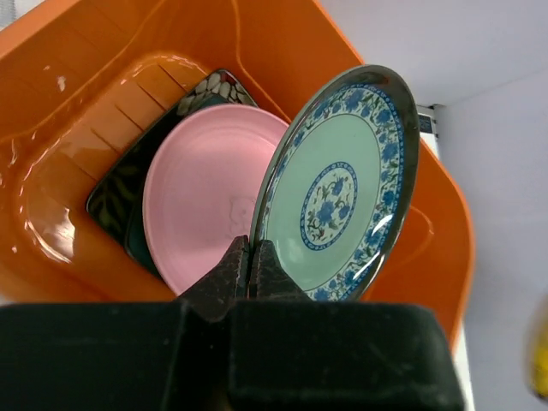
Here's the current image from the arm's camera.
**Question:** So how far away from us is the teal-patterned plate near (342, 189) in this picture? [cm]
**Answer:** The depth is 20.7 cm.

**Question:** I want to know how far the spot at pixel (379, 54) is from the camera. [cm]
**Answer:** About 46.0 cm.

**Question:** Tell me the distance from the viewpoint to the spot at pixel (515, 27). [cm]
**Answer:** Estimated at 42.5 cm.

